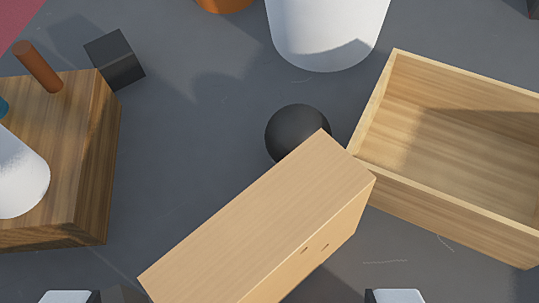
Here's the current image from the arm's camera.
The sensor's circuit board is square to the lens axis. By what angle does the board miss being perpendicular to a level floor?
62 deg
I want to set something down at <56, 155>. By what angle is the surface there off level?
0 deg
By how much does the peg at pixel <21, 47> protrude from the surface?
0.037 m
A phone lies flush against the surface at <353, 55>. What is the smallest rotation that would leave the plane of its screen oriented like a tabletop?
85 deg
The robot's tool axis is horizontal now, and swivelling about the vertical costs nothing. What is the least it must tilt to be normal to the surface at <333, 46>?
4 deg
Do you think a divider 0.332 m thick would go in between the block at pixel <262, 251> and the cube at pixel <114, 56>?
no
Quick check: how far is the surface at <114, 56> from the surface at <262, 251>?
0.198 m
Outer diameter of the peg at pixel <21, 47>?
0.011 m
